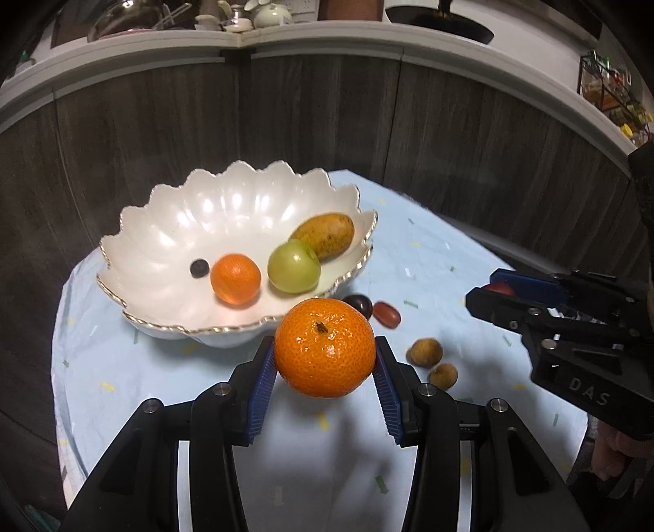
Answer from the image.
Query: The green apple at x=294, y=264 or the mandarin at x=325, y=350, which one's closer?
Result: the mandarin
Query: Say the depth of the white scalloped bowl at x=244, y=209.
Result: 0.32 metres
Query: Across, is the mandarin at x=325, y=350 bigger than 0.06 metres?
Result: no
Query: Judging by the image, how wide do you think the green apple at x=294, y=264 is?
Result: 0.04 metres
